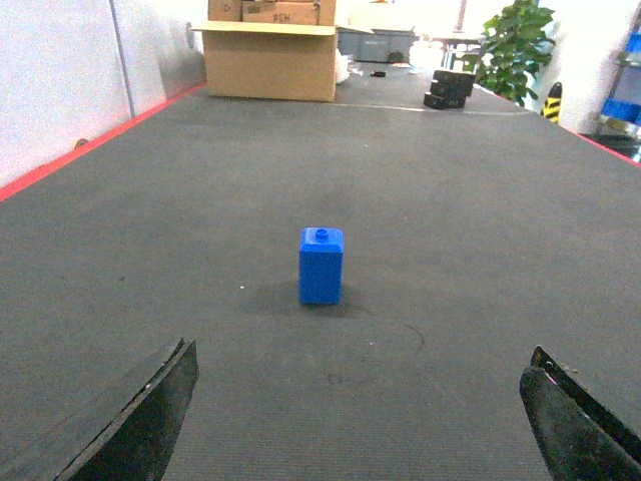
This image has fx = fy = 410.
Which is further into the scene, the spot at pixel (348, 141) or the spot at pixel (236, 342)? The spot at pixel (348, 141).
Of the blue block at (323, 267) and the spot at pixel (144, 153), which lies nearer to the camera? The blue block at (323, 267) is in front.
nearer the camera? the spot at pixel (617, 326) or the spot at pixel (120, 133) Pretty sure it's the spot at pixel (617, 326).
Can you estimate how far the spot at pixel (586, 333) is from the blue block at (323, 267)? Estimated: 28.7 centimeters.
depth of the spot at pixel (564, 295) It's about 48.6 centimeters away.
